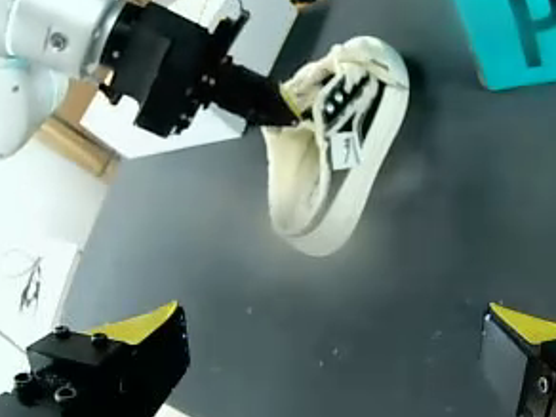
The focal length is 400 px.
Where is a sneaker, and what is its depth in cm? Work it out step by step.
Position in the image: (349, 96)
Edge pixels: (283, 237), (371, 38)
Size in pixels = √((371 - 283)² + (237 - 38)²) = 218 px
Actual size ≈ 22.8 cm
Distance = focal length × actual size / size in pixels = 400 × 22.8 / 218 = 41.8 cm
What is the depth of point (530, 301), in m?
0.265
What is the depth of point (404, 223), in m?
0.363
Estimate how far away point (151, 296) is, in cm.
50.7
